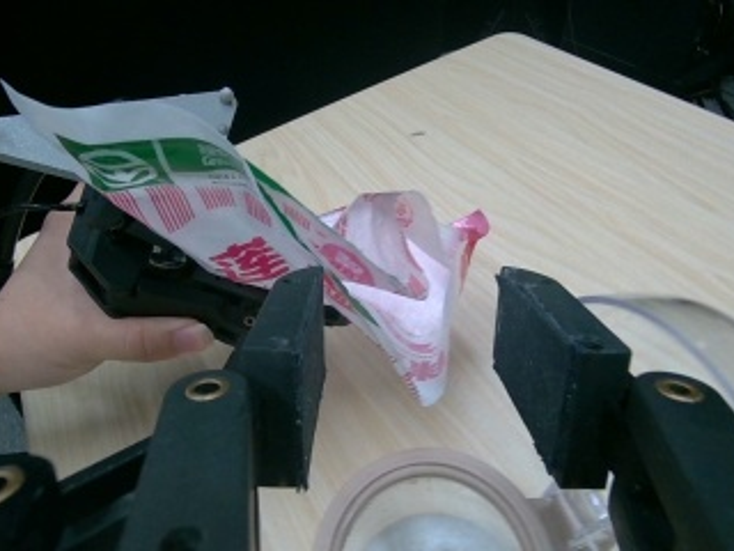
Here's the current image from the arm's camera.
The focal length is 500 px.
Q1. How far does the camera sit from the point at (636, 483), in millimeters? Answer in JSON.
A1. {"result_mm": 69}

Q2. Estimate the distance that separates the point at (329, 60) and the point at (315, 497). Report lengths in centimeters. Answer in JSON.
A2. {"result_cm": 110.9}

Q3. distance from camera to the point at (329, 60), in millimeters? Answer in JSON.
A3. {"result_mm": 1178}

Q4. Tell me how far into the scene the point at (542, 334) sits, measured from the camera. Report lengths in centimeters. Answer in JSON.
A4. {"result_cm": 8.2}

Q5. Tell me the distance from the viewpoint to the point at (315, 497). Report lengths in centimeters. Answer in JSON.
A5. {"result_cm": 26.5}

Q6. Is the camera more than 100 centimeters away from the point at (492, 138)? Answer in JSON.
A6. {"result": false}

